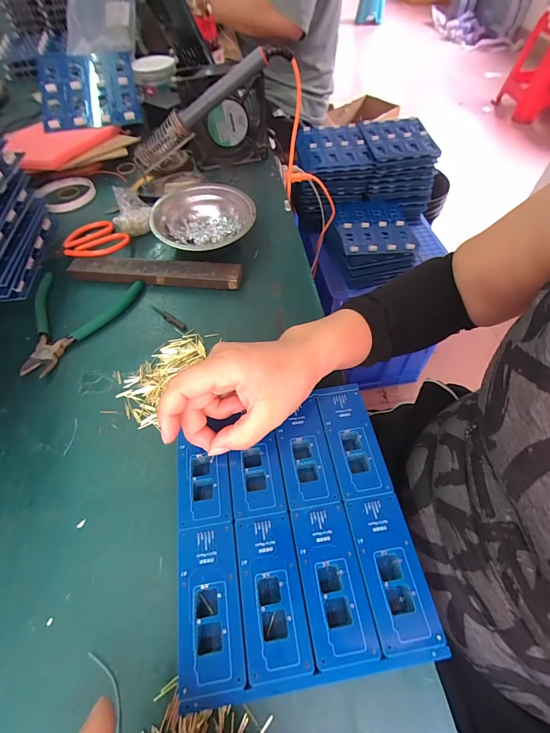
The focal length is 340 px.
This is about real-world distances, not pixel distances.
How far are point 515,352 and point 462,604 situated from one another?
8.38 inches

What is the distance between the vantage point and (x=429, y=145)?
849mm

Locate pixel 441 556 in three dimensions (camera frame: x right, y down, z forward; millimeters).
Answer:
(144, 165, 292)

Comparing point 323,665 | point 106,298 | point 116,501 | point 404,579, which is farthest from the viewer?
point 106,298

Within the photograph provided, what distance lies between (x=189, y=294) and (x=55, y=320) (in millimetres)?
149

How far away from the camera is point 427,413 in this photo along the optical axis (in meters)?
0.422

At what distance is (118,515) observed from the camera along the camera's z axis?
0.264 metres

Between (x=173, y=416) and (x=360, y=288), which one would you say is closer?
(x=173, y=416)

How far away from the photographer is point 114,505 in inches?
10.53

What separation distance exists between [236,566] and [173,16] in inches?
32.65

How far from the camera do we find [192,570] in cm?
22.4

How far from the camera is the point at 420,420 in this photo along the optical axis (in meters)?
0.428

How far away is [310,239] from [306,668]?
950 millimetres

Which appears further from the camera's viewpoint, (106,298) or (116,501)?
(106,298)

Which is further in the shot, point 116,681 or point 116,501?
point 116,501

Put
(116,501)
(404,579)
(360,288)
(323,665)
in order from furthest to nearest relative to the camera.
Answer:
(360,288) → (116,501) → (404,579) → (323,665)

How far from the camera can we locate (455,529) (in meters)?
0.277

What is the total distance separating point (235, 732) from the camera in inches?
7.69

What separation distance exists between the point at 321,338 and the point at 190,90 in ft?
1.445

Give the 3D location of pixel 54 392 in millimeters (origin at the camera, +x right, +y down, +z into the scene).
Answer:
(-213, 25, 325)

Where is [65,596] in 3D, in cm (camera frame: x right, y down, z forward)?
(-14.5, 15.9, 23.3)

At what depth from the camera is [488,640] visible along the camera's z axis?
10.29 inches

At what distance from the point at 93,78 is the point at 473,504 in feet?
2.925
